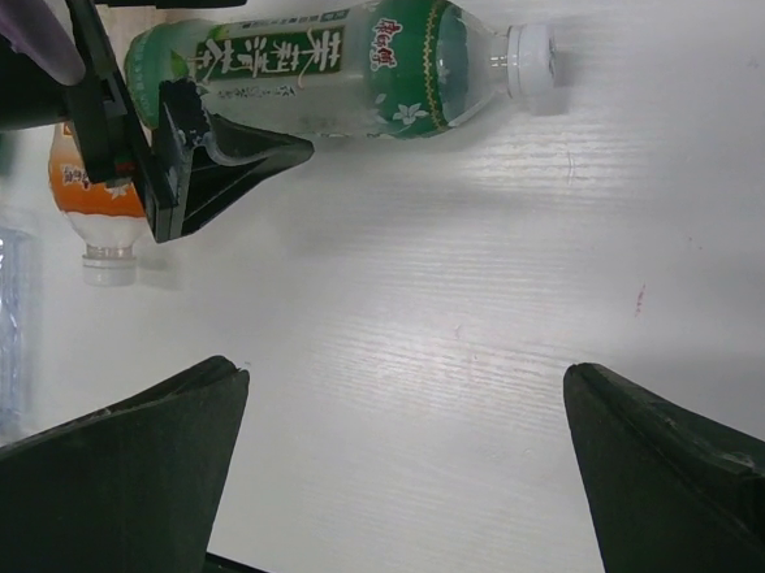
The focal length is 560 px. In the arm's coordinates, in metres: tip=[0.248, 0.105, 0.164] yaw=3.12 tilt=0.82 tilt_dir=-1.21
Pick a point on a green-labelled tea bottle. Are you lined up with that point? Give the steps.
Green-labelled tea bottle: at (387, 66)
Going straight down, the gripper lands at: (517, 295)
Error right in the image ~ -0.046 m
Error up in the image ~ 0.103 m
Image right, in the arm's axes = (cos(yaw), sin(yaw)) = (cos(3.12), sin(3.12)) = (-1.000, 0.022)
Image up, in the arm's axes = (-sin(yaw), cos(yaw)) = (-0.022, -1.000)
Move = error right * image right + error up * image up = -0.046 * (-1.000, 0.022) + 0.103 * (-0.022, -1.000) = (0.044, -0.104) m
New position = tip + move = (0.248, 0.105) + (0.044, -0.104) = (0.292, 0.001) m
Distance to move = sqrt(0.044**2 + (-0.104)**2) = 0.113 m
Lined up (within 0.02 m)? 0.113 >= 0.02, so no
